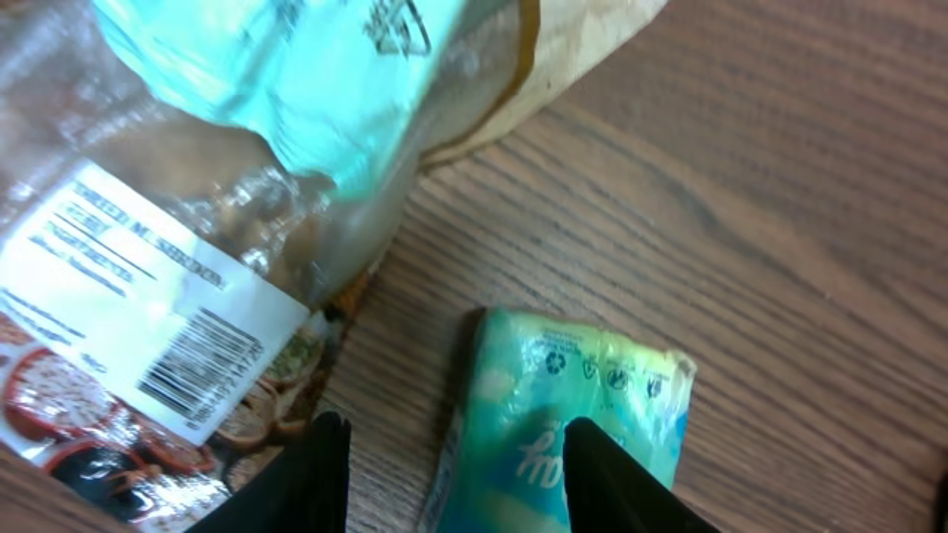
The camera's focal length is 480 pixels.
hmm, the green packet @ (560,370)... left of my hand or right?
right

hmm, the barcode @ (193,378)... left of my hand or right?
left

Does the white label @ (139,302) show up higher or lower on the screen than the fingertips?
higher

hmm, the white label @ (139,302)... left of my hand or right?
left

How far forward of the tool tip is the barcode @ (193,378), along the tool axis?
6 mm

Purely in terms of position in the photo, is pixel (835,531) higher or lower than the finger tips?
lower

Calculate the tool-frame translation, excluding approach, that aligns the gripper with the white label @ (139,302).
left by 63 mm, up by 27 mm

